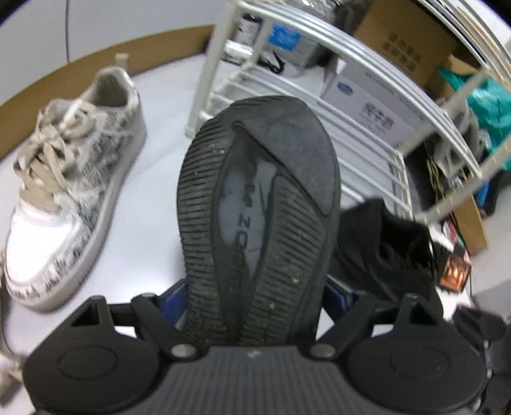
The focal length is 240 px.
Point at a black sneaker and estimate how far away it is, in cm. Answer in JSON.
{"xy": [259, 207], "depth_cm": 10.3}
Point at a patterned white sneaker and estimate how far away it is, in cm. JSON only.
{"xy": [73, 192], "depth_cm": 18.4}
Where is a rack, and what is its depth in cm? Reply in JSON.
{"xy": [367, 134], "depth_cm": 50.0}
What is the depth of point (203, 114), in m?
0.318
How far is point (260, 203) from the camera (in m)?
0.103
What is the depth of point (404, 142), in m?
0.485
